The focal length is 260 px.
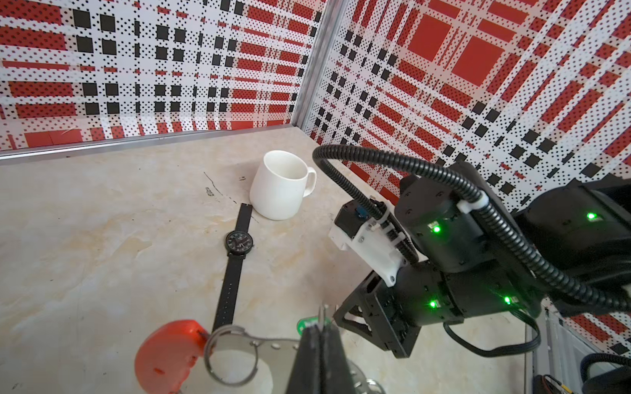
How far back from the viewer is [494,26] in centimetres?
48.9

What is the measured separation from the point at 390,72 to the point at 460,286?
54.9 cm

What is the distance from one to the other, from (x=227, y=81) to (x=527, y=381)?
0.78 m

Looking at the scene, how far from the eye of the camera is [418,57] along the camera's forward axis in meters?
0.58

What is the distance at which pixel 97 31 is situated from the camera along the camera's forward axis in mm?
396

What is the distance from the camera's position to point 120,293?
0.29 metres

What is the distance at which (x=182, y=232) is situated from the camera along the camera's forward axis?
0.38 m

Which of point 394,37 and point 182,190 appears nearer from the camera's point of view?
point 182,190

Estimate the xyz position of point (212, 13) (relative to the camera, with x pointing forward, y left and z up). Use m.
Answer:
(0.488, 0.196, 0.325)

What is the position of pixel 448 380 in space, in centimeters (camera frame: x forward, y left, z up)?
(35.7, -18.6, -23.8)

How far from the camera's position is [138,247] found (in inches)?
13.30

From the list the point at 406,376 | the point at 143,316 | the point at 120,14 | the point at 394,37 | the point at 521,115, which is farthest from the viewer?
the point at 394,37

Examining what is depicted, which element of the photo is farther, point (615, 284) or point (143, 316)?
point (143, 316)

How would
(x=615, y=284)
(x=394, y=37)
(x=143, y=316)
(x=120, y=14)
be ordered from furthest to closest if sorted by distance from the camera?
(x=394, y=37), (x=120, y=14), (x=143, y=316), (x=615, y=284)

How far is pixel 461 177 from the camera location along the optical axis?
0.17m

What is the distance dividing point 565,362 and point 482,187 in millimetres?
516

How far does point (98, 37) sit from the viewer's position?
40.2 cm

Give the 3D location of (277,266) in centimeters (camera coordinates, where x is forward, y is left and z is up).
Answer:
(39.3, 5.7, -9.8)

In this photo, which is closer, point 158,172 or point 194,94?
point 158,172

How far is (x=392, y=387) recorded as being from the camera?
0.32 m

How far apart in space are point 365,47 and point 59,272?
2.292 ft

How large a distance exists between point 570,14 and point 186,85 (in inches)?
28.15

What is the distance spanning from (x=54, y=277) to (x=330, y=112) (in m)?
0.67
